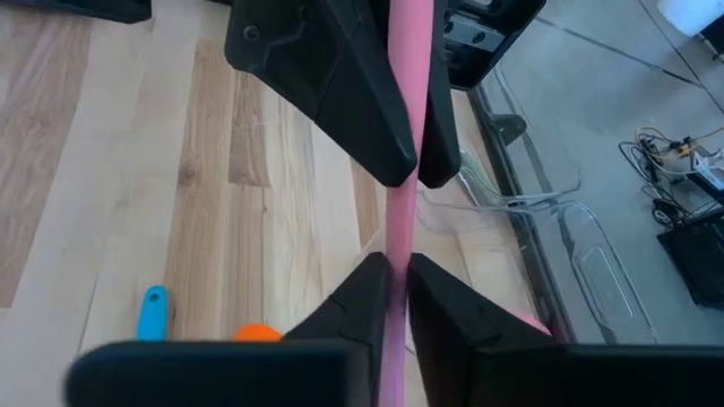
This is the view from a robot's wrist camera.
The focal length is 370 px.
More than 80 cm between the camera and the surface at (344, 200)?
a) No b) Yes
a
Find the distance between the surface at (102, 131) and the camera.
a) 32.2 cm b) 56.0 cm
a
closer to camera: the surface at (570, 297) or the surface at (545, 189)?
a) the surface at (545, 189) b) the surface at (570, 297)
b
